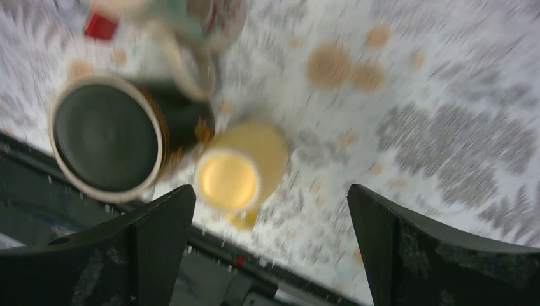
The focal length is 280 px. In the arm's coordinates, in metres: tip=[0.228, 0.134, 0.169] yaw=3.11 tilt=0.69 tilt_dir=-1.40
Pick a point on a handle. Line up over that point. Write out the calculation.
Handle: at (197, 90)
Going straight down, the gripper lands at: (296, 143)
Error right in the image ≈ -0.087 m
Error up in the image ≈ 0.056 m
Image right, in the arm's axes = (cos(yaw), sin(yaw)) = (cos(3.11), sin(3.11)) = (-1.000, 0.032)
Image up, in the arm's axes = (-sin(yaw), cos(yaw)) = (-0.032, -1.000)
Move = error right × image right + error up × image up = -0.087 × (-1.000, 0.032) + 0.056 × (-0.032, -1.000) = (0.085, -0.059) m
Goal = tip + move = (0.228, 0.134) + (0.085, -0.059) = (0.313, 0.075) m
Distance to move = √(0.085² + (-0.059)²) = 0.103 m
Lined up before the move (within 0.02 m)? 0.103 ≥ 0.02, so no
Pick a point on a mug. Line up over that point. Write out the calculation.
Mug: at (126, 123)
Going straight down, the gripper lands at: (296, 143)
Error right in the image ≈ -0.124 m
Error up in the image ≈ 0.030 m
Image right, in the arm's axes = (cos(yaw), sin(yaw)) = (cos(3.11), sin(3.11)) = (-1.000, 0.032)
Image up, in the arm's axes = (-sin(yaw), cos(yaw)) = (-0.032, -1.000)
Move = error right × image right + error up × image up = -0.124 × (-1.000, 0.032) + 0.030 × (-0.032, -1.000) = (0.123, -0.034) m
Goal = tip + move = (0.228, 0.134) + (0.123, -0.034) = (0.351, 0.100) m
Distance to move = √(0.123² + (-0.034)²) = 0.128 m
Lined up before the move (within 0.02 m)? 0.128 ≥ 0.02, so no
